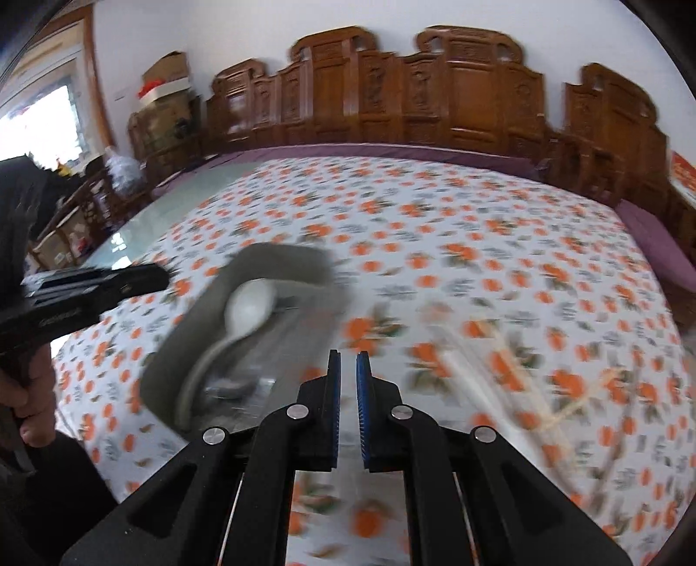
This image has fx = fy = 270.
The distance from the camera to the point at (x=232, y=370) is 23.3 centimeters.
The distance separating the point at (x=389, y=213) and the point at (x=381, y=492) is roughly 37.4 centimeters.
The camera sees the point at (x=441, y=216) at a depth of 39.0 centimeters.
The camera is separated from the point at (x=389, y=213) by 40.9 centimeters.
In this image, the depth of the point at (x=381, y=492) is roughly 15.0 centimeters.
